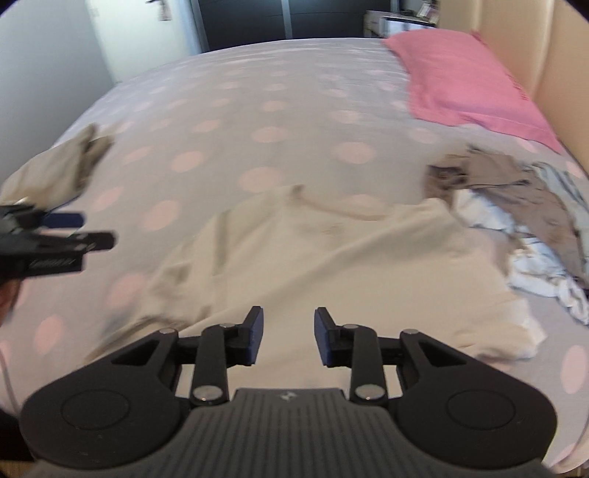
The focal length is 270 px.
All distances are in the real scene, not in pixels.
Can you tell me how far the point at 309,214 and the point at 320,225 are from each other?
2.9cm

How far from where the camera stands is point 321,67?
86.0cm

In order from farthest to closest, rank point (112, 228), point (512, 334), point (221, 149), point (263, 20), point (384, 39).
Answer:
point (263, 20), point (384, 39), point (221, 149), point (112, 228), point (512, 334)

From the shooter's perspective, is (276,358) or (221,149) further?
(221,149)

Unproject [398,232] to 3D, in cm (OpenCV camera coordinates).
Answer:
(16.3, -1.6, 38.9)

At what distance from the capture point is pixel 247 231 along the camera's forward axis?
41.5cm

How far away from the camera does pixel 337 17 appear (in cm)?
171.1

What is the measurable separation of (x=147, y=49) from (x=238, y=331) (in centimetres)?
274.0

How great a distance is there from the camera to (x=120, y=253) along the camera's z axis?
1.351 feet

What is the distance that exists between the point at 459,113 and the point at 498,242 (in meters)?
0.433

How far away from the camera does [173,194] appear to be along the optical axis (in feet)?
1.594

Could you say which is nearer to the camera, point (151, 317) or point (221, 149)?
point (151, 317)

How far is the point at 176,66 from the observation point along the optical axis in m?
1.152

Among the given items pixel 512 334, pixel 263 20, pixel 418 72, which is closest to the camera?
pixel 512 334

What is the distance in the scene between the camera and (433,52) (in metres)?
0.664

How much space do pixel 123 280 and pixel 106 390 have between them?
0.401 m

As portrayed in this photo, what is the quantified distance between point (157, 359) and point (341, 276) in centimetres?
30.6

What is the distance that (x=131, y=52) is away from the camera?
1715mm

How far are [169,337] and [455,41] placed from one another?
3.921 ft

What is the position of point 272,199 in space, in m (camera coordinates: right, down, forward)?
(-0.030, -0.073, 0.448)

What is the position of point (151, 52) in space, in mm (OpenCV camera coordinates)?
(-1260, -1726, 1763)

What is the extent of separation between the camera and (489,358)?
0.255m

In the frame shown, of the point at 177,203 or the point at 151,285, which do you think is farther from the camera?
the point at 177,203
